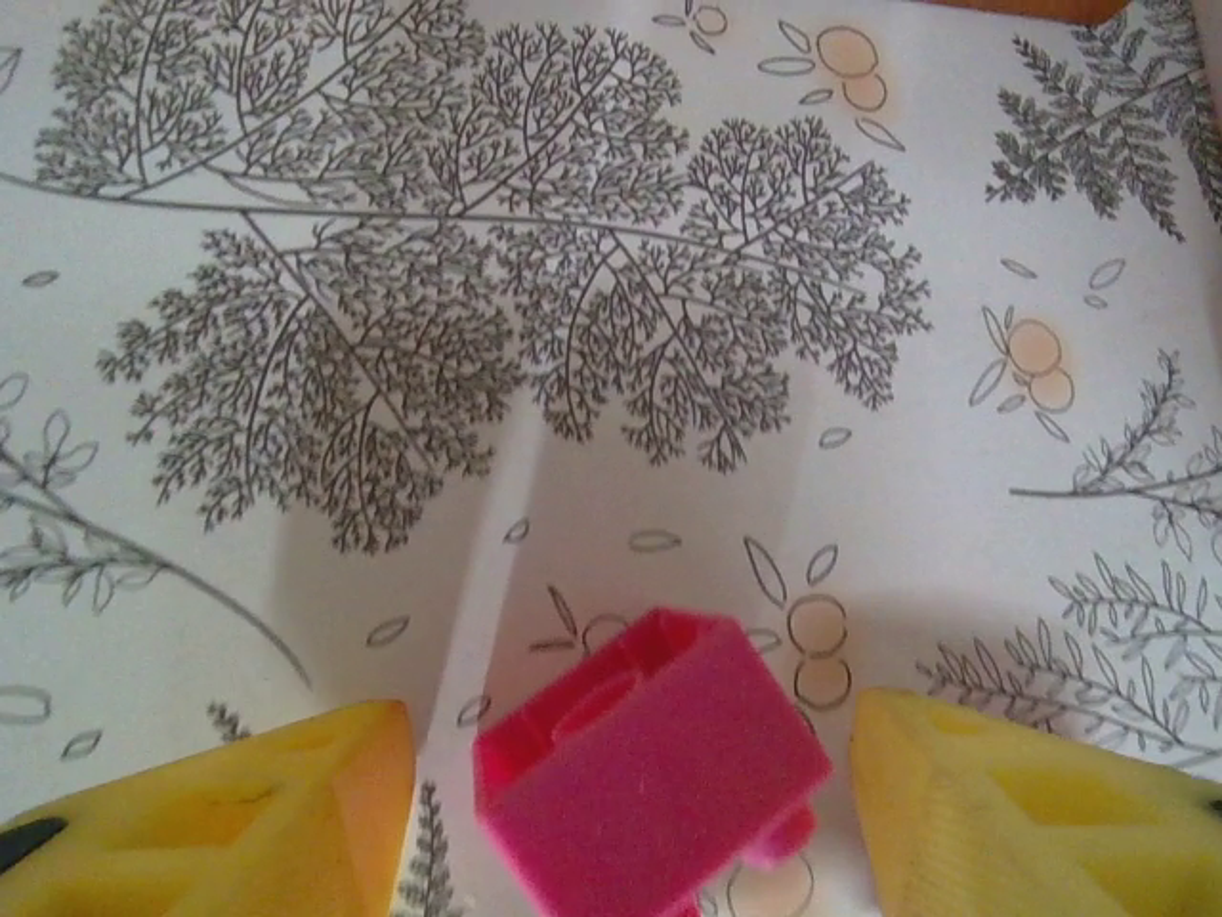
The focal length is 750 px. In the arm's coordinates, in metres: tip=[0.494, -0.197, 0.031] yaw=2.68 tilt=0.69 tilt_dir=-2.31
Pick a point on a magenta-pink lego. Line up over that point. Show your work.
Magenta-pink lego: at (663, 763)
Spot straight below the gripper: (631, 732)
Offset right in the image ≈ 0.000 m
Offset up in the image ≈ -0.001 m
Image right, in the arm's axes = (cos(yaw), sin(yaw)) = (cos(2.68), sin(2.68)) = (-0.895, 0.445)
Image up, in the arm's axes = (-sin(yaw), cos(yaw)) = (-0.445, -0.895)
Move = offset right × image right + offset up × image up = 0.000 × (-0.895, 0.445) + (-0.001) × (-0.445, -0.895) = (0.000, 0.001) m
Target = tip + move = (0.494, -0.197) + (0.000, 0.001) = (0.494, -0.196) m
Distance to move = √(0.000² + 0.001²) = 0.001 m
Lined up before the move (within 0.02 m)? 0.001 < 0.02, so yes
